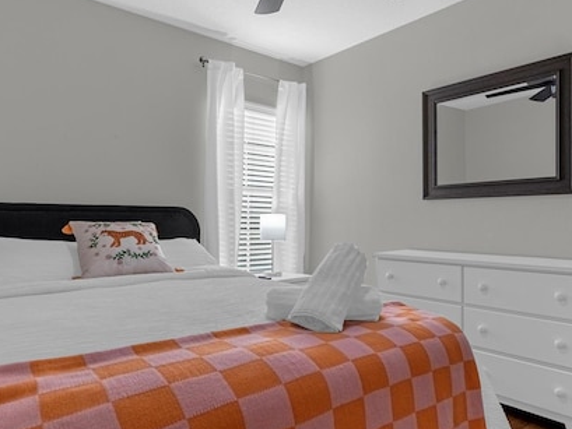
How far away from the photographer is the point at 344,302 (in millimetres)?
1544

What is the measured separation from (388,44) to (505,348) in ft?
8.10

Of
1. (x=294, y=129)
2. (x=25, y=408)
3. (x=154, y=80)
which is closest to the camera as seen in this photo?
(x=25, y=408)

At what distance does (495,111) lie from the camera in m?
3.00

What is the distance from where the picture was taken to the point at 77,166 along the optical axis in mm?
3048

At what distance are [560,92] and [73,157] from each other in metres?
3.06

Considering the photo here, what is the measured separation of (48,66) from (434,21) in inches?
106

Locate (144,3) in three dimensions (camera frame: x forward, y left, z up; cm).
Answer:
(318, 99, 147)

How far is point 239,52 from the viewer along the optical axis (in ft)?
12.9

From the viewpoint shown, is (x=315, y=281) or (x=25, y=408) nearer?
(x=25, y=408)

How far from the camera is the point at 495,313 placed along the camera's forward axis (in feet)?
8.17

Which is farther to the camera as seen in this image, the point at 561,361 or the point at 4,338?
the point at 561,361

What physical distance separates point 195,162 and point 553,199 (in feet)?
8.23

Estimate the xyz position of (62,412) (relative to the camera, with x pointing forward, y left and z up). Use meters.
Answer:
(0.84, 0.42, -0.37)

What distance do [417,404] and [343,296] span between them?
41 cm

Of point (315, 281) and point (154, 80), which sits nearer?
point (315, 281)

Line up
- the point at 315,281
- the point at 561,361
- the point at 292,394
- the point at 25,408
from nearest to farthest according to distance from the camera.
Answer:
1. the point at 25,408
2. the point at 292,394
3. the point at 315,281
4. the point at 561,361

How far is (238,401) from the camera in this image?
38.9 inches

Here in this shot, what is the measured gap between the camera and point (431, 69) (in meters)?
3.37

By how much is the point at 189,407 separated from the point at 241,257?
2978mm

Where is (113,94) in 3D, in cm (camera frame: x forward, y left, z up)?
(321, 122, 85)

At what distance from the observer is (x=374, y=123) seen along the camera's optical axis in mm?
3790

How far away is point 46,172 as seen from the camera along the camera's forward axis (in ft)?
9.58
